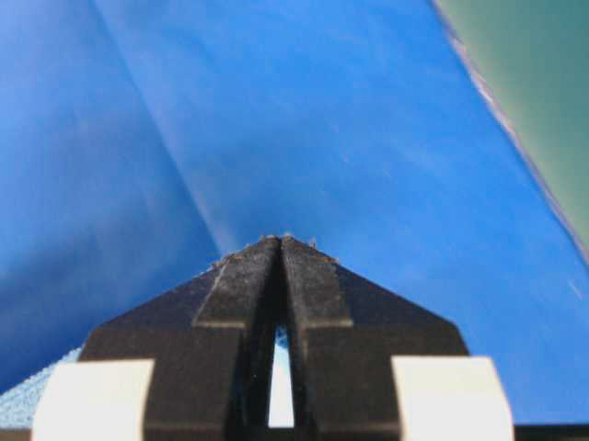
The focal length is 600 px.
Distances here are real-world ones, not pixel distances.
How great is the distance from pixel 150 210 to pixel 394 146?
124 millimetres

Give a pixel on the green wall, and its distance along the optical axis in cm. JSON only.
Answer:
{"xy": [533, 73], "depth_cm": 31.7}

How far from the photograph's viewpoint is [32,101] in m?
0.291

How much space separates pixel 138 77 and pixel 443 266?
17.6 centimetres

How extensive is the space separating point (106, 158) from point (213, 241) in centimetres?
6.6

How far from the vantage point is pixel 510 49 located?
1.048ft

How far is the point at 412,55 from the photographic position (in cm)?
31.3

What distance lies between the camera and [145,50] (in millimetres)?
302

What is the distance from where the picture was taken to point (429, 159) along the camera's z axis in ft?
0.982

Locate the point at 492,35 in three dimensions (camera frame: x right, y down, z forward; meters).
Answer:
(0.108, -0.104, 0.321)

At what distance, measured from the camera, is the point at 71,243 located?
27.6cm

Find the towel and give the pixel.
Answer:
[36, 390]

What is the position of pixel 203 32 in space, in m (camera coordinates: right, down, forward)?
(-0.045, -0.101, 0.307)

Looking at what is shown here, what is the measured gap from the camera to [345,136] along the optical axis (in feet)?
0.981

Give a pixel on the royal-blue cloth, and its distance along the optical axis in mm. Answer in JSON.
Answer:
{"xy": [322, 120], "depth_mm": 300}

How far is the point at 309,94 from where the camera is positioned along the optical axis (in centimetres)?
30.3

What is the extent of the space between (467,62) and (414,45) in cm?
2.9
